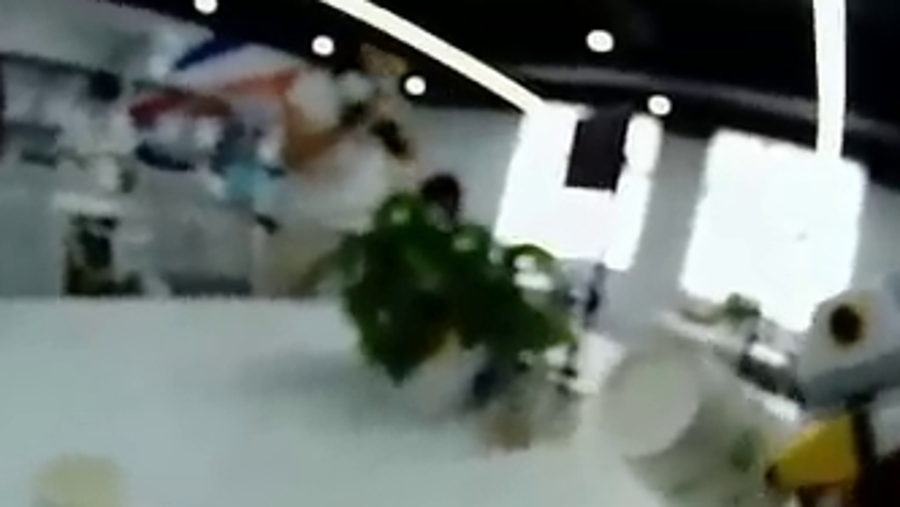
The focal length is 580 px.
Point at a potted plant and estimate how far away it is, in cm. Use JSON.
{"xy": [445, 299], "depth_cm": 74.3}
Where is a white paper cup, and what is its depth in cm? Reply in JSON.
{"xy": [79, 489], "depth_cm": 32.9}
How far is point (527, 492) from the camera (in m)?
0.652
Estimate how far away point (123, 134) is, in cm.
439.1
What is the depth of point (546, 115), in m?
5.489
